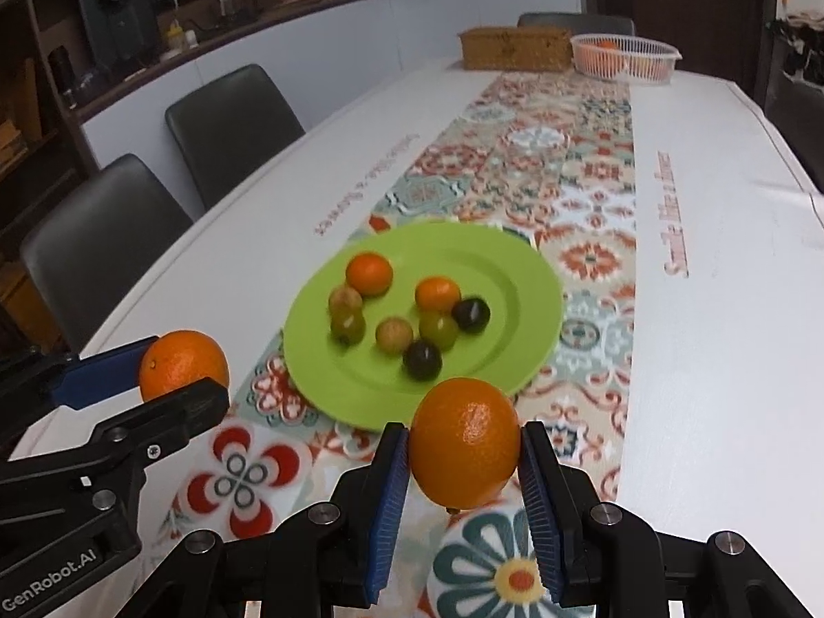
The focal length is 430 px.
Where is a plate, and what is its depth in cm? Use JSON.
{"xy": [360, 385], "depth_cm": 29.1}
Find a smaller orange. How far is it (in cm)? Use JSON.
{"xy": [367, 270], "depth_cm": 34.3}
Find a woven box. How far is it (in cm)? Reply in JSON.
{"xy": [486, 46], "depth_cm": 86.0}
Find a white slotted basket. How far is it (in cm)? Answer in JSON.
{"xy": [635, 58], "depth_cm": 73.2}
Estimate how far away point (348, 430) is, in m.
0.278
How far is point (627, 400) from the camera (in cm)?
27.0
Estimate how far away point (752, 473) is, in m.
0.217
